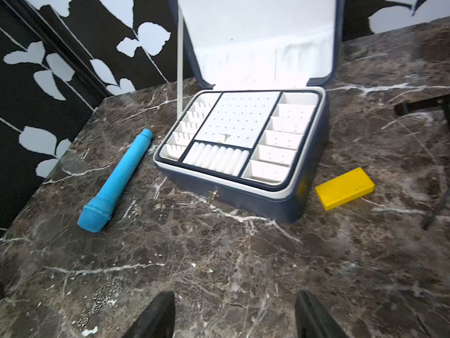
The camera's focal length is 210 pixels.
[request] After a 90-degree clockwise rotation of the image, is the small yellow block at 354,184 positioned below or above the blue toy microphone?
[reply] Below
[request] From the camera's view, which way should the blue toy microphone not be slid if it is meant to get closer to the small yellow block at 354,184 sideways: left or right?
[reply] Left
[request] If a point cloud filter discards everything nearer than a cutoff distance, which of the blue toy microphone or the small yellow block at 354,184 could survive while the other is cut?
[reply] The blue toy microphone
